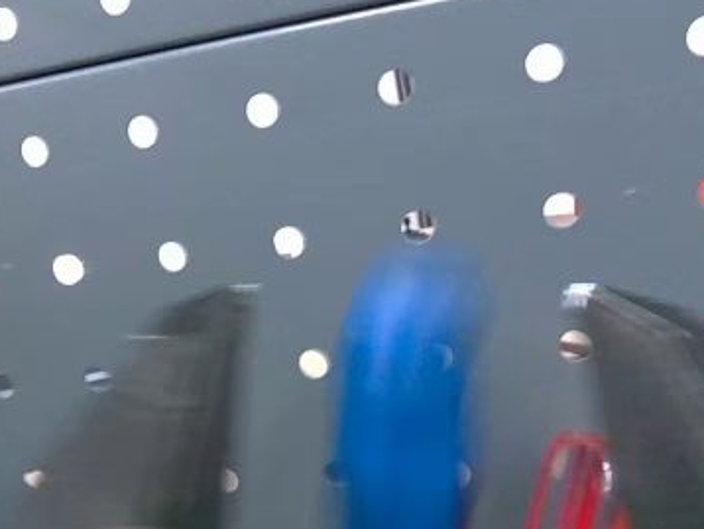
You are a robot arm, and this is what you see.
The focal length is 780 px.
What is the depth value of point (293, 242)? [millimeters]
156 mm.
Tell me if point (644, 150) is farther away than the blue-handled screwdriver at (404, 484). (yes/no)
Yes.
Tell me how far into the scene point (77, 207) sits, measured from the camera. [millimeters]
166 mm.
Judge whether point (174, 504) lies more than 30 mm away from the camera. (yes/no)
Yes.
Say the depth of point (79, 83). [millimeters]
160 mm.
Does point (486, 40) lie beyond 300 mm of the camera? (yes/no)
No.
